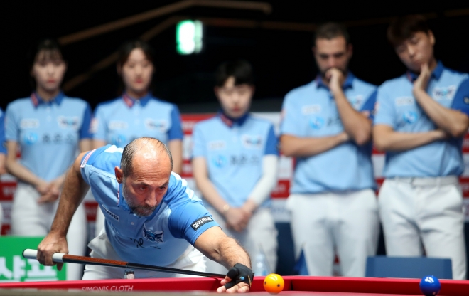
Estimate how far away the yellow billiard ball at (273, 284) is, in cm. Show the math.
Edges: (263, 283), (284, 283)
Physical size ~ 7.4 cm
Apparent size = 284 - 263 = 21 px
Focal length ~ 1230 px
Depth = focal length * physical size / apparent size = 1230 * 7.4 / 21 = 433.4 cm
